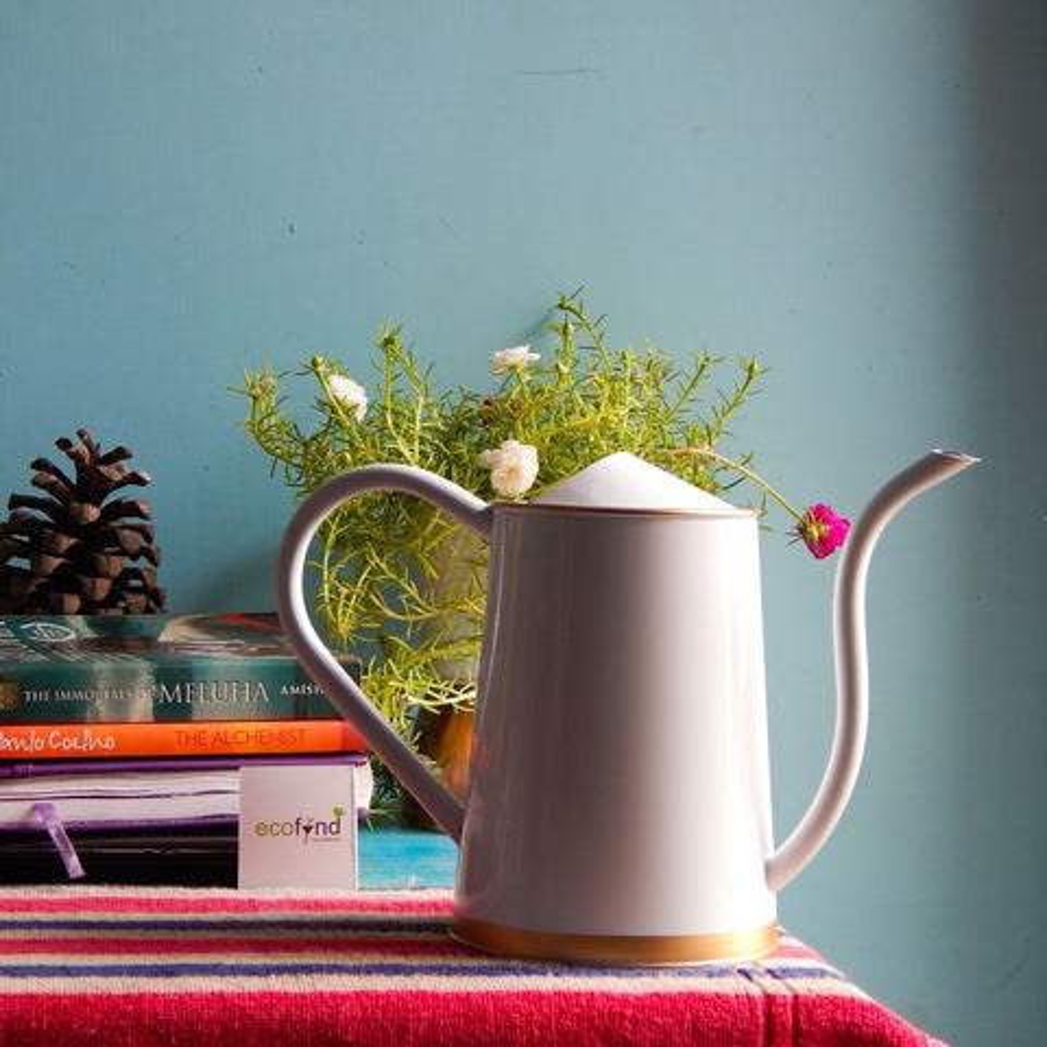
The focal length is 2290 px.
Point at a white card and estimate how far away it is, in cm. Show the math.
Position in the image: (297, 827)
Edge pixels: (293, 766), (302, 886)
Size in the image = √((302 - 293)² + (886 - 766)²) = 120 px
Real size ≈ 6.4 cm
Distance from the camera = focal length · real size / size in the image = 2290 · 6.4 / 120 = 122.1 cm
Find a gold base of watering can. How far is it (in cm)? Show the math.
Position in the image: (618, 947)
Edge pixels: (452, 934), (775, 947)
Size in the image = √((775 - 452)² + (947 - 934)²) = 323 px
Real size ≈ 14.7 cm
Distance from the camera = focal length · real size / size in the image = 2290 · 14.7 / 323 = 104.2 cm
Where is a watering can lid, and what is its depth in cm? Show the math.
Position in the image: (629, 489)
Edge pixels: (535, 498), (733, 507)
Size in the image = √((733 - 535)² + (507 - 498)²) = 198 px
Real size ≈ 9.5 cm
Distance from the camera = focal length · real size / size in the image = 2290 · 9.5 / 198 = 109.9 cm
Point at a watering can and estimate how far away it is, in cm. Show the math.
Position in the image: (618, 714)
Edge pixels: (559, 485), (683, 963)
Size in the image = √((683 - 559)² + (963 - 485)²) = 494 px
Real size ≈ 22.7 cm
Distance from the camera = focal length · real size / size in the image = 2290 · 22.7 / 494 = 105.2 cm
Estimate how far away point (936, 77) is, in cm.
177.4
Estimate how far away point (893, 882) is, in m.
1.769
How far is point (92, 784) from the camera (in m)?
1.211
